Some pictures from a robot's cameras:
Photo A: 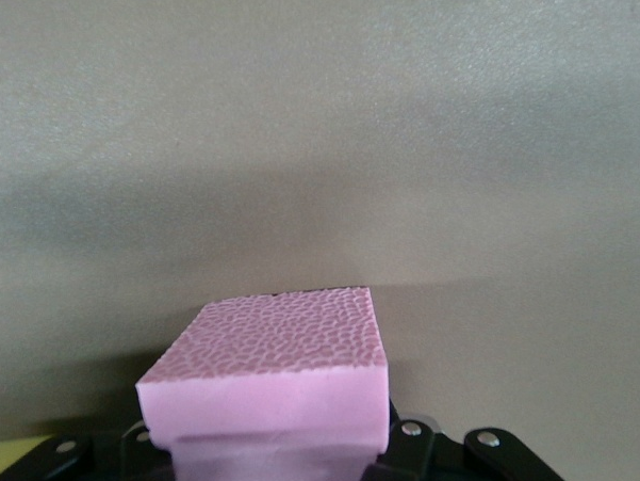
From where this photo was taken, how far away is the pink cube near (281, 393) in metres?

Looks like 0.094 meters.

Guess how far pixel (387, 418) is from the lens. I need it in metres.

That's 0.098 meters.

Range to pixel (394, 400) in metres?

The depth is 0.168 meters.

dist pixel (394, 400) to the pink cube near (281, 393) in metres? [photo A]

Just about 0.089 meters.

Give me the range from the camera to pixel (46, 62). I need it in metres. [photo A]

0.135 meters or so.

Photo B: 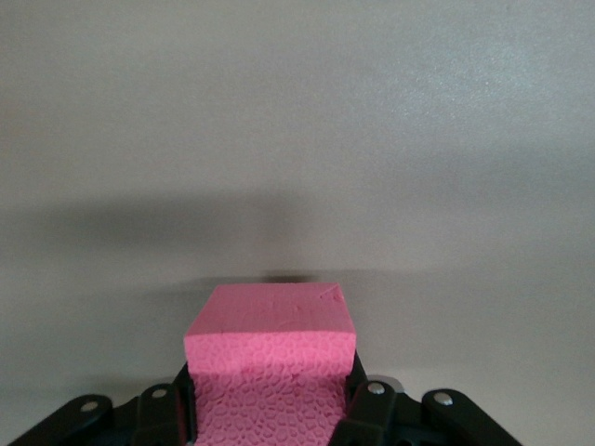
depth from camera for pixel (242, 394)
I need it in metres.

Depth: 0.122 meters.

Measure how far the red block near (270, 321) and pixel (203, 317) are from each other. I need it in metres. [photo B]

roughly 0.026 meters

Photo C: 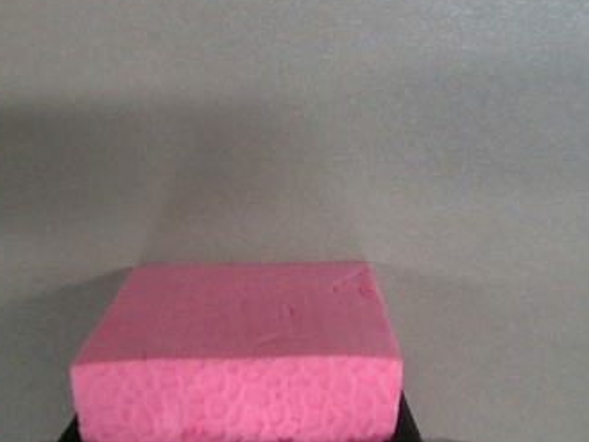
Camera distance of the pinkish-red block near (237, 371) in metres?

It's 0.122 meters away.

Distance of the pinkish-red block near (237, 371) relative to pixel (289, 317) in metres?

Straight line: 0.024 meters.

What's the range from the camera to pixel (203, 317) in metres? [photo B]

Roughly 0.135 meters from the viewpoint.

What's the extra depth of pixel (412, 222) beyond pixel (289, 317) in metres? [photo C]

0.039 meters behind.

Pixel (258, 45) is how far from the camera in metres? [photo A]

Roughly 0.134 meters from the viewpoint.

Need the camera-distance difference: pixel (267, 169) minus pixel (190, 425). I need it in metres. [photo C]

Pixel (267, 169) sits 0.053 meters further back.

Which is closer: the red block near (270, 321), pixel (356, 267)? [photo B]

the red block near (270, 321)

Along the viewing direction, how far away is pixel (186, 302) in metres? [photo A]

It's about 0.156 meters away.

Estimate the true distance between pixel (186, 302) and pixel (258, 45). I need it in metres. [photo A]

About 0.095 meters apart.

